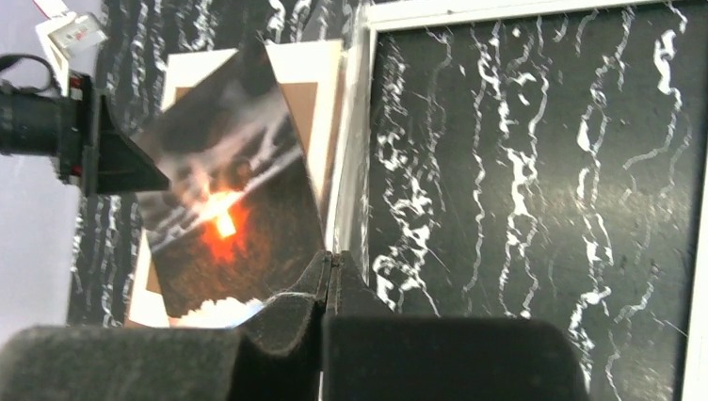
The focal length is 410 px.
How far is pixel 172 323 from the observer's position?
0.561 metres

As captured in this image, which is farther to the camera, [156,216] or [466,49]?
[156,216]

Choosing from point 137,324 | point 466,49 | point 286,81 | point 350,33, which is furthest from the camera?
point 137,324

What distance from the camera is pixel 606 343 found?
0.336 m

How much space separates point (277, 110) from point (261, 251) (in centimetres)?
17.8

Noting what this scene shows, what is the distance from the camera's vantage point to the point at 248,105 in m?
0.539

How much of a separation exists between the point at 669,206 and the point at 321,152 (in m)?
0.337

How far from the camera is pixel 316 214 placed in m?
0.473

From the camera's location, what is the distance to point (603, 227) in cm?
34.7

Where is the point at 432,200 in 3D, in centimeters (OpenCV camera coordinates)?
(8.0, 0.0, 41.7)

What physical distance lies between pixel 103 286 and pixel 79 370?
732 millimetres

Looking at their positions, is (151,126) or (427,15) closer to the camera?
(427,15)

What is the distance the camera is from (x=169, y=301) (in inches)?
22.35

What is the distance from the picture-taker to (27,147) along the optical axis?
1.169ft

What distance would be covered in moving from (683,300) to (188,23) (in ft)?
2.236

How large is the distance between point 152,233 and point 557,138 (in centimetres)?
54.4

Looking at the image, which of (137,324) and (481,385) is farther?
(137,324)

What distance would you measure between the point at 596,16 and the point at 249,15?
0.418 meters

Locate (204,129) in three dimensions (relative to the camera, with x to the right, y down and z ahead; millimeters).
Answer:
(-208, -99, 570)

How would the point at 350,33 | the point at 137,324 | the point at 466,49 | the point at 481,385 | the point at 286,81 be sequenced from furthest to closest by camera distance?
1. the point at 137,324
2. the point at 286,81
3. the point at 350,33
4. the point at 466,49
5. the point at 481,385

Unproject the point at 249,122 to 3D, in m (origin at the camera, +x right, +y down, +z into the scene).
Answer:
(-0.136, -0.101, 0.535)

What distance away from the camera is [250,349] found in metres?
0.041

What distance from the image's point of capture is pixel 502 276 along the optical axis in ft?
1.244
